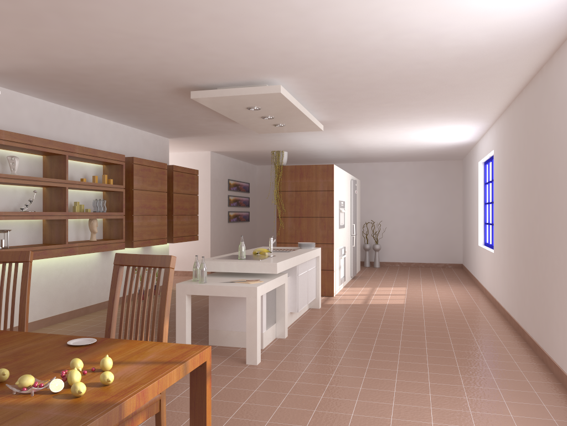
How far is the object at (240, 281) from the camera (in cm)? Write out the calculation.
Edge pixels: (223, 282), (261, 281)
True size ≈ 34.0 cm
Apparent size = √((261 − 223)² + (282 − 281)²) = 38 px
Focal length ≈ 490 px
Distance = focal length × true size ÷ apparent size = 490 × 34.0 ÷ 38 = 438.4 cm
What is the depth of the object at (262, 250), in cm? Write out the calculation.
Edge pixels: (252, 251), (269, 250)
True size ≈ 18.6 cm
Apparent size = √((269 − 252)² + (251 − 250)²) = 17 px
Distance = focal length × true size ÷ apparent size = 490 × 18.6 ÷ 17 = 536.1 cm
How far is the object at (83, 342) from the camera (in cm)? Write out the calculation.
Edge pixels: (66, 343), (97, 340)
True size ≈ 11.9 cm
Apparent size = √((97 − 66)² + (343 − 340)²) = 31 px
Distance = focal length × true size ÷ apparent size = 490 × 11.9 ÷ 31 = 188.1 cm
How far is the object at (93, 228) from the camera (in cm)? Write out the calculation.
Edge pixels: (93, 218), (93, 240)
True size ≈ 26.3 cm
Apparent size = 240 − 218 = 22 px
Distance = focal length × true size ÷ apparent size = 490 × 26.3 ÷ 22 = 585.8 cm
